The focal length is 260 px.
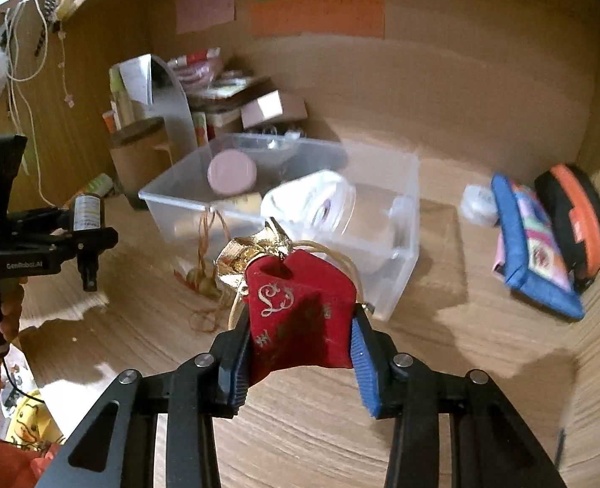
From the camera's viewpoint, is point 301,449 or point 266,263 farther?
point 301,449

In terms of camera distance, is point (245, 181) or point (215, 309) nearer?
point (215, 309)

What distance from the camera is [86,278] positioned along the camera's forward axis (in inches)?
6.48

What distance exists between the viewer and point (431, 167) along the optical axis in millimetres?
335

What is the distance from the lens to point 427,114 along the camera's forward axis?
0.29 metres

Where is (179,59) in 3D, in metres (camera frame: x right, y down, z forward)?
(-0.192, -0.293, 0.304)

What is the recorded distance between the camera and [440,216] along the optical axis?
0.31m

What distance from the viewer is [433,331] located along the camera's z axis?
19.1 centimetres

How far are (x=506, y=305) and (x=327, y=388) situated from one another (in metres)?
0.20

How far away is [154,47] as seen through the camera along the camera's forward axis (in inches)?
14.60

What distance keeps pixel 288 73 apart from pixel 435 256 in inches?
13.00

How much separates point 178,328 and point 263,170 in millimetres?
239

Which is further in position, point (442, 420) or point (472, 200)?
point (472, 200)

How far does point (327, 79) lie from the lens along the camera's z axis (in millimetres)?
322

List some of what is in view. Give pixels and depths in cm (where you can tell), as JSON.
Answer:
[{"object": "bottle", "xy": [87, 212], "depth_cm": 17.3}, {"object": "gold-string trinket", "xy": [204, 279]}, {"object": "blue pouch", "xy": [532, 245]}, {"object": "red pouch", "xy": [301, 317], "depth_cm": 9.8}, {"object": "orange-black case", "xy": [574, 220]}]

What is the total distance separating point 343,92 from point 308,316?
13.38 inches

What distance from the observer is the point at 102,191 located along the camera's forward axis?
0.35 meters

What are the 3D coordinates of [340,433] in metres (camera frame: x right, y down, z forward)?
(0.027, 0.126, 0.138)
